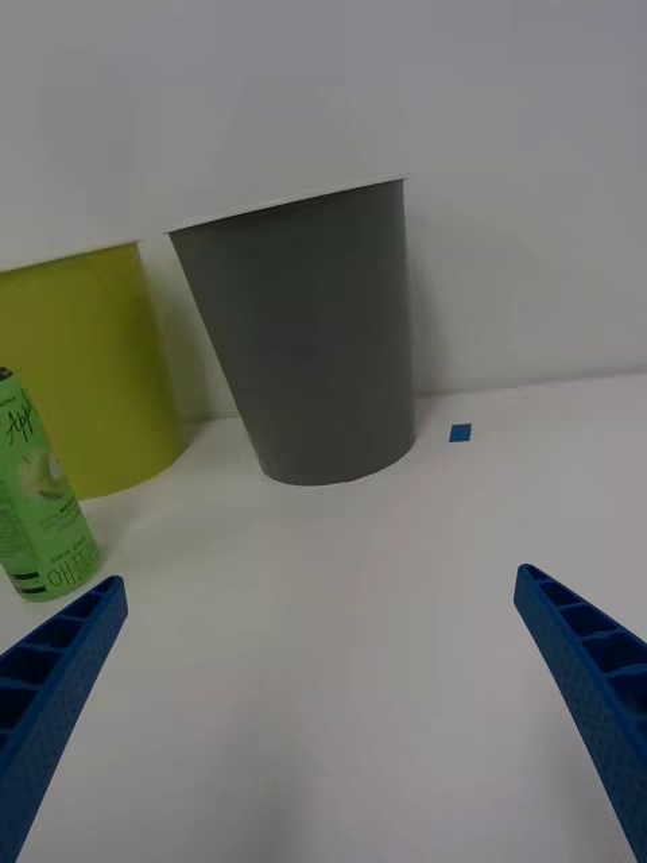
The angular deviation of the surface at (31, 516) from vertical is 0 degrees.
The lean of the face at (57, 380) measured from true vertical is 8 degrees.
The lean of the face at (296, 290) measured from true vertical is 8 degrees.
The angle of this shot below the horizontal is 23 degrees.
